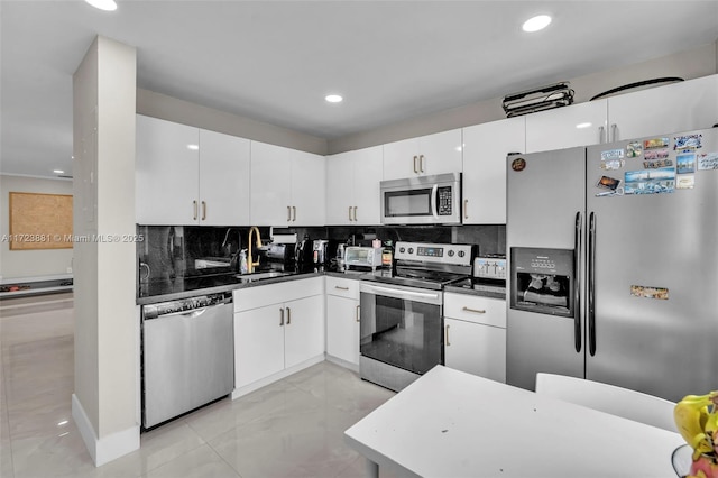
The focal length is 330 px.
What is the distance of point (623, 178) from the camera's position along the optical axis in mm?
1674

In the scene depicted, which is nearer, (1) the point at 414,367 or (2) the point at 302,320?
(1) the point at 414,367

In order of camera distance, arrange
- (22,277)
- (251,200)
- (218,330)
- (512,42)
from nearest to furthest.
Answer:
(512,42), (218,330), (251,200), (22,277)

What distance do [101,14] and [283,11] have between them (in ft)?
3.06

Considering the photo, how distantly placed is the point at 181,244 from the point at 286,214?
0.98 m

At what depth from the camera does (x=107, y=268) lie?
6.36 feet

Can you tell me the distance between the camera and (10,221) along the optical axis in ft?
21.2

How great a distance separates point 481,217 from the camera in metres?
2.65

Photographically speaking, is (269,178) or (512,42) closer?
(512,42)

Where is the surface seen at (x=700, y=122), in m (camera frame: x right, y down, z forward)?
(1.93, -0.65, 1.88)

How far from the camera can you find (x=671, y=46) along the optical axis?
2049 millimetres

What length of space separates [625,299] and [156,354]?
276cm

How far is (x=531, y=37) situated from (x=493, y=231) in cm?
146

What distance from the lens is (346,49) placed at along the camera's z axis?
207 centimetres

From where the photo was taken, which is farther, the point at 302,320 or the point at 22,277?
the point at 22,277

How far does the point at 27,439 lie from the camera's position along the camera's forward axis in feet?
7.26

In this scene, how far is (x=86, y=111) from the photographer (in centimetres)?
211

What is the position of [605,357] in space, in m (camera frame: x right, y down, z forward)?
(1.28, 0.61, 1.73)

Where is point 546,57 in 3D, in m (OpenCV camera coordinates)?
(1.22, -1.18, 2.17)

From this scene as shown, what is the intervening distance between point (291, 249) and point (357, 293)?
89 centimetres

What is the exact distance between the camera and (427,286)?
2578 mm

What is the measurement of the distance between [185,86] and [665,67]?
3361mm

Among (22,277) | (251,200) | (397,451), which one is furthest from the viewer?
(22,277)
